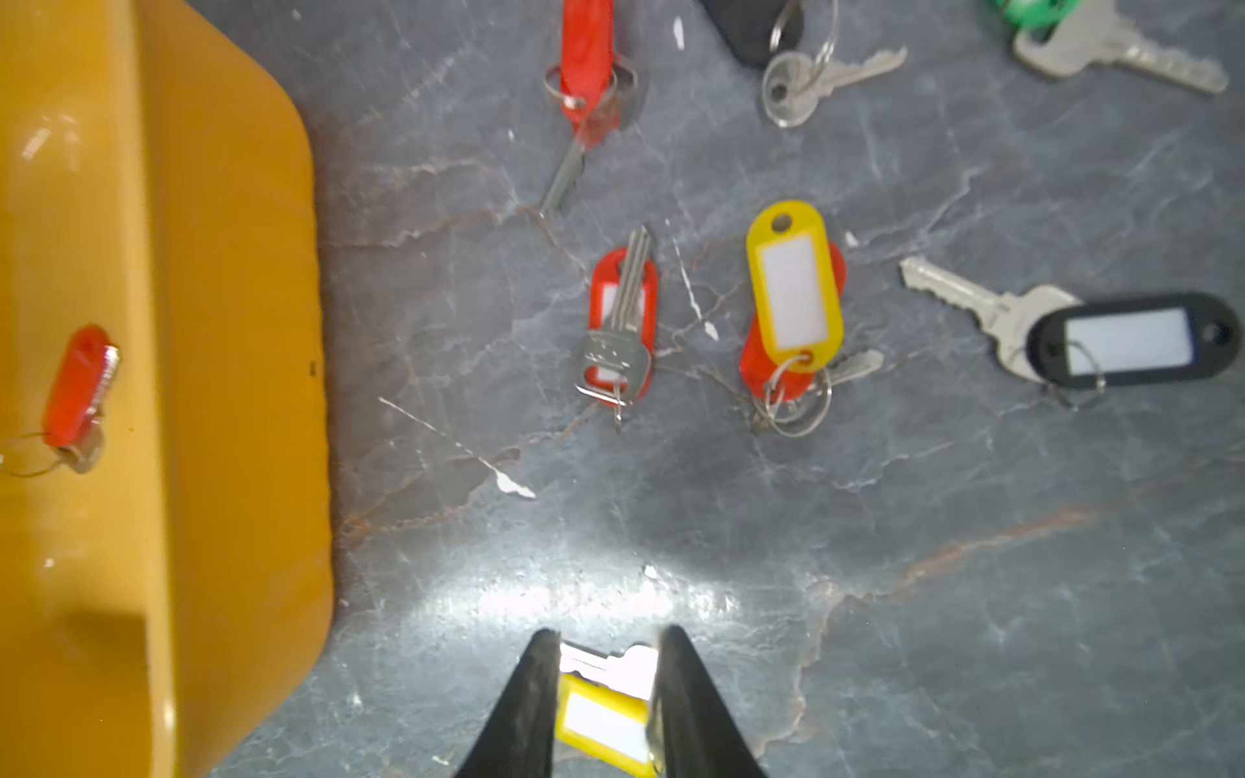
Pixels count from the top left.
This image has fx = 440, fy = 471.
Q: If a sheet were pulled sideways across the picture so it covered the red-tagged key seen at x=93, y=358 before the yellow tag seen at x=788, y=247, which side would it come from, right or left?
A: left
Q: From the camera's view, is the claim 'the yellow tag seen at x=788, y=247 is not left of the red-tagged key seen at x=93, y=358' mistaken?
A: no
